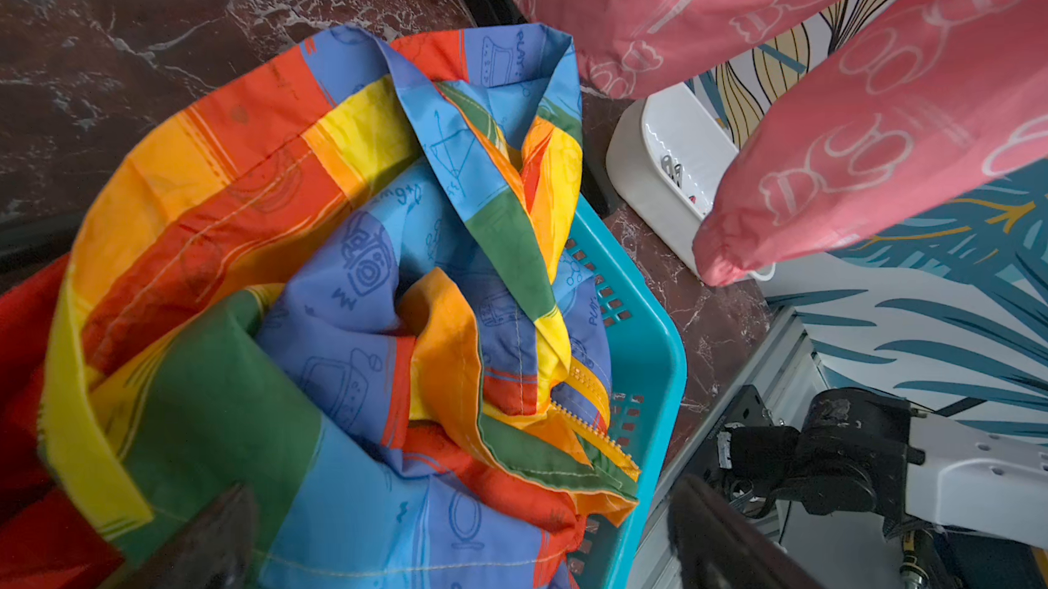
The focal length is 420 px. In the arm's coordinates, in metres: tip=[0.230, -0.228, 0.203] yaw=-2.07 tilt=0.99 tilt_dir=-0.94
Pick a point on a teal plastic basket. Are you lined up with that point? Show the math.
Teal plastic basket: at (649, 369)
Spot straight below the gripper: (382, 479)
Gap right in the picture ≈ 0.215 m
Gap up in the picture ≈ 0.053 m
Picture right, in the arm's axes = (cos(yaw), sin(yaw)) = (cos(-2.07), sin(-2.07)) = (-0.479, -0.878)
Picture up, in the arm's axes = (-sin(yaw), cos(yaw)) = (0.878, -0.479)
Move = gap right * picture right + gap up * picture up = 0.215 * (-0.479, -0.878) + 0.053 * (0.878, -0.479) = (-0.056, -0.214) m
New position = tip + move = (0.230, -0.228) + (-0.056, -0.214) = (0.174, -0.442) m
Length of the move = sqrt((-0.056)^2 + (-0.214)^2) = 0.221 m
Lined up (within 0.02 m)? 0.221 >= 0.02, so no
